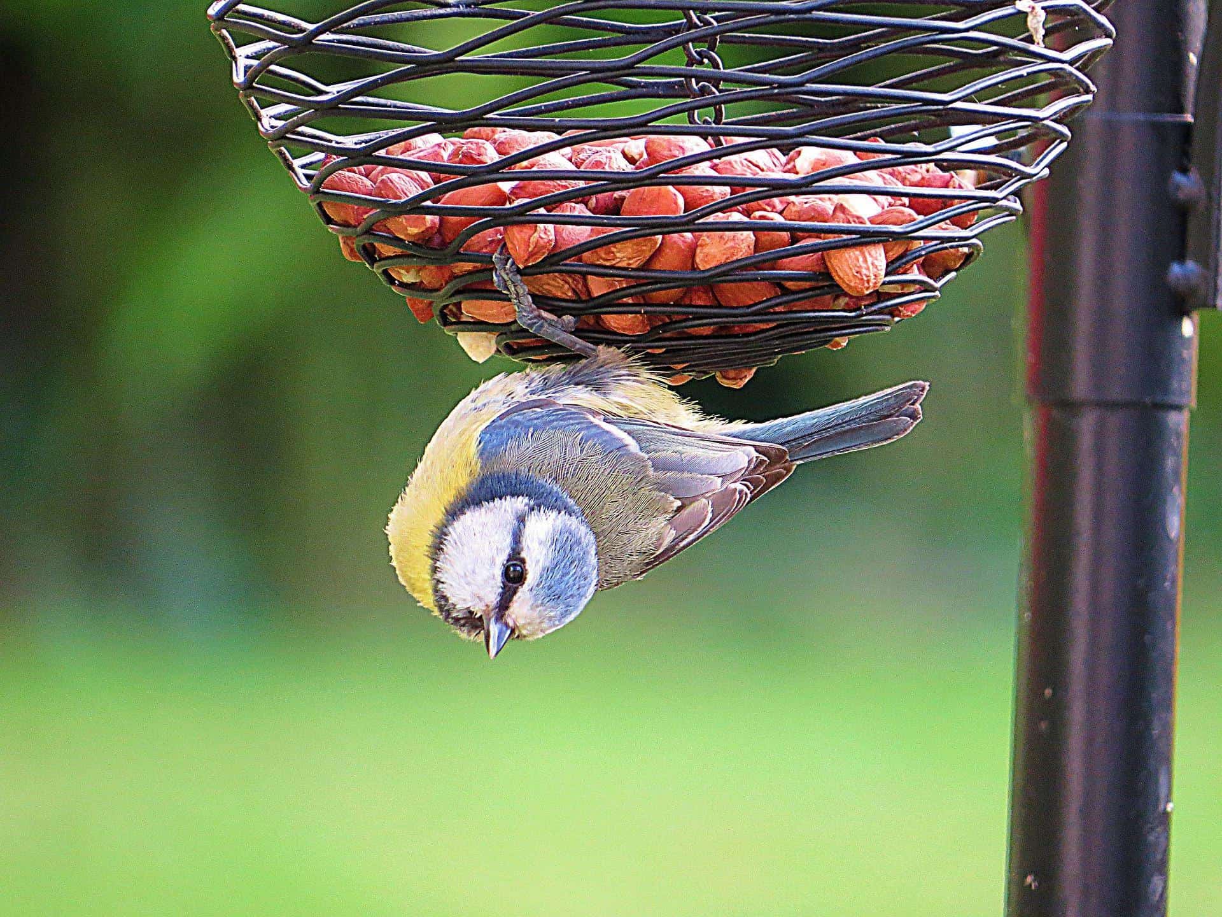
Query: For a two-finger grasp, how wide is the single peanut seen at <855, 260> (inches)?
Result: 0.4
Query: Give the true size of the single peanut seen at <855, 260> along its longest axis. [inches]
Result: 0.6
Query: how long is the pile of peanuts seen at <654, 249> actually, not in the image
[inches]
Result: 4.0
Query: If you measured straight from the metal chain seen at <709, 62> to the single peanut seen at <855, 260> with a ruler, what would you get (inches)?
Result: 2.7
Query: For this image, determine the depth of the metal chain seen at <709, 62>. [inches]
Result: 15.0
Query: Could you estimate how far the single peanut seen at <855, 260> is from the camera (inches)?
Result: 12.9
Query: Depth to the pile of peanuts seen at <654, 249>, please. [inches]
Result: 13.1
